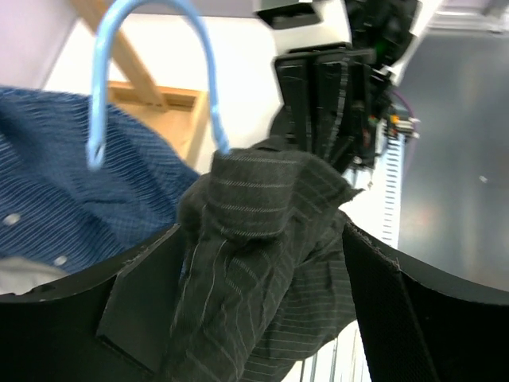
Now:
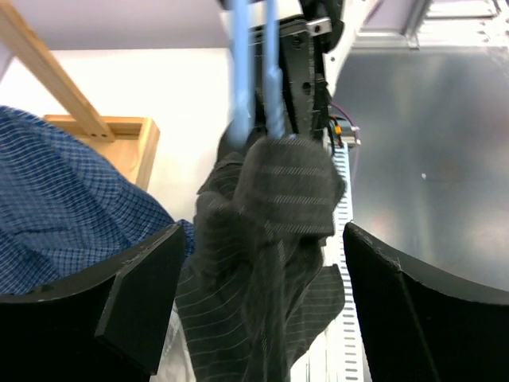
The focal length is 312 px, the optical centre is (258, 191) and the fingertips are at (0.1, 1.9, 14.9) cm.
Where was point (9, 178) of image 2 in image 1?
[84, 158]
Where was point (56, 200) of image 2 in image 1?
[122, 177]
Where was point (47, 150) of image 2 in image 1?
[118, 134]
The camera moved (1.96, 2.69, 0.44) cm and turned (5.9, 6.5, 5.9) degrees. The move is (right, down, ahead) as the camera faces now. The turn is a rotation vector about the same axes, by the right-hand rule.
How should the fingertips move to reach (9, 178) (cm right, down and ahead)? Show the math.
Same point in image 1: (84, 158)
Lens distortion: small
Corrected for the turn = (84, 158) rotated by (-5.9, -6.5, -5.9) degrees = (34, 210)
Parallax in y = 210 − 178 = 32 px
Pixels from centre = 210 − 191 = 19 px
Depth = (focal length × move down − pixels from centre × move ahead) / parallax = (312 × 2.69 − 19 × 0.44) / 32 = (839.28 − 8.36) / 32 = 830.92 / 32 = 26.0 cm
Right of the camera ≈ -21.1 cm
Down from the camera ≈ -1.1 cm
Offset = (right, down, depth) − fingertips = (-21.1, -1.1, 26.0) − (0.1, 1.9, 14.9) = (-21.2, -3.0, 11.1) cm
Between the fingers? no
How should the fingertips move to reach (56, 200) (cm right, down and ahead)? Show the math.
Same point in image 1: (122, 177)
Lens distortion: small
Corrected for the turn = (122, 177) rotated by (-5.9, -6.5, -5.9) degrees = (78, 226)
Parallax in y = 226 − 200 = 26 px
Pixels from centre = 226 − 191 = 35 px
Depth = (focal length × move down − pixels from centre × move ahead) / parallax = (312 × 2.69 − 35 × 0.44) / 26 = (839.28 − 15.4) / 26 = 823.88 / 26 = 31.7 cm
Right of the camera ≈ -20.8 cm
Down from the camera ≈ 0.9 cm
Offset = (right, down, depth) − fingertips = (-20.8, 0.9, 31.7) − (0.1, 1.9, 14.9) = (-20.9, -1.0, 16.8) cm
Between the fingers? no
